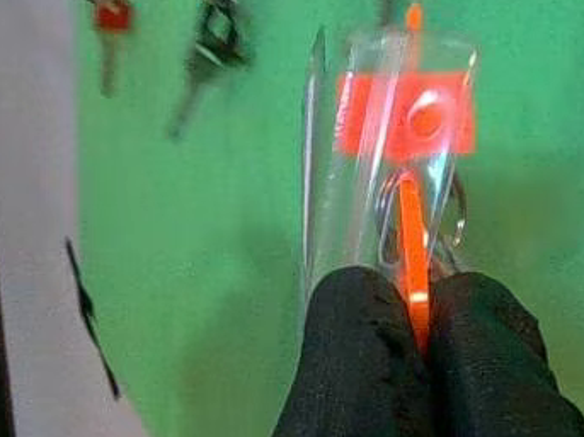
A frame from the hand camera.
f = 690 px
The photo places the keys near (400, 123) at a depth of 4.6 inches.
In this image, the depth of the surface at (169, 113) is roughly 13.6 inches.
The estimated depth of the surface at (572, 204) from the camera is 6.3 inches.
